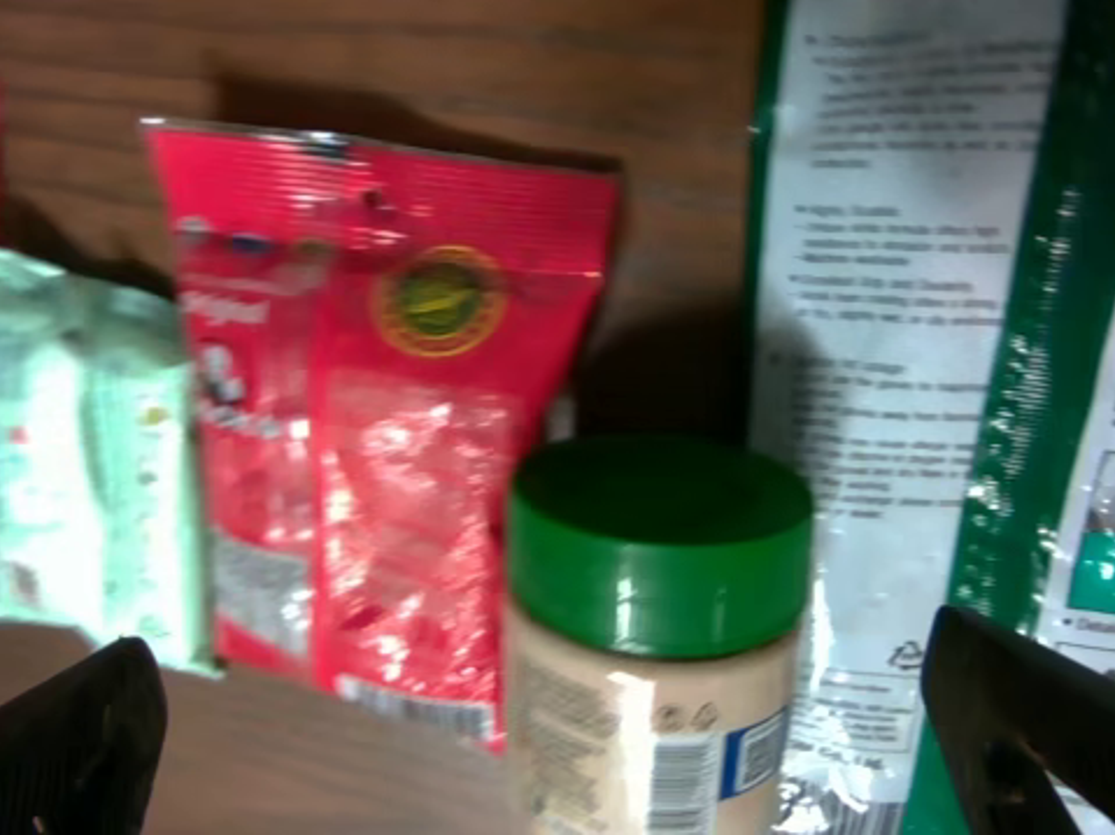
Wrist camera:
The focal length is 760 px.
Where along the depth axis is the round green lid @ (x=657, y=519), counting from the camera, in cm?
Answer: Maybe 14.7 centimeters.
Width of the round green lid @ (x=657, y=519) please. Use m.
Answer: I'd estimate 0.060 meters.
